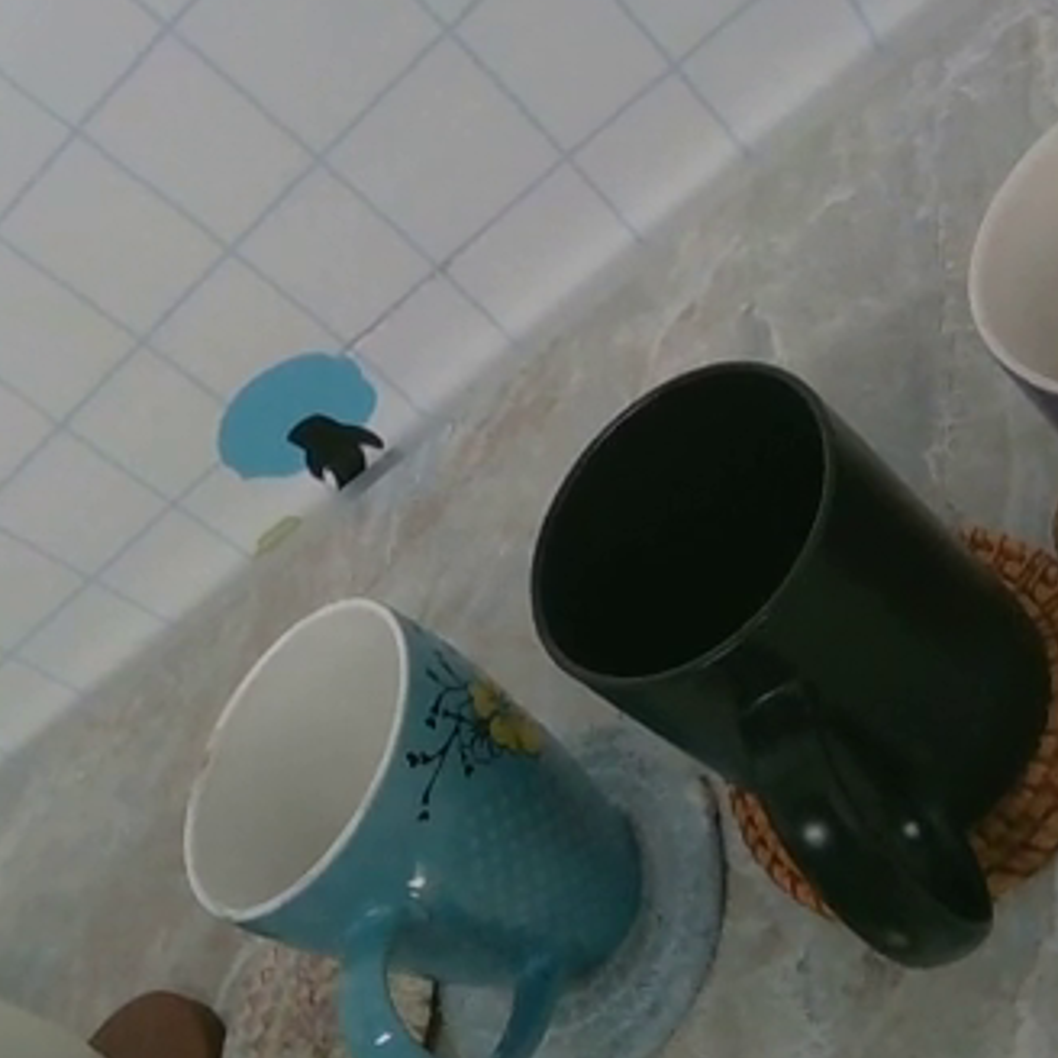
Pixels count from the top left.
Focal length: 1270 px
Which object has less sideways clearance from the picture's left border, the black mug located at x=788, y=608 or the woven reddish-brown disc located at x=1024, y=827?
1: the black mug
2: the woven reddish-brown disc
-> 1
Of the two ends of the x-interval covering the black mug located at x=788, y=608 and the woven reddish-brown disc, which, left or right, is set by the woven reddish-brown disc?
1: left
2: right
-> 2
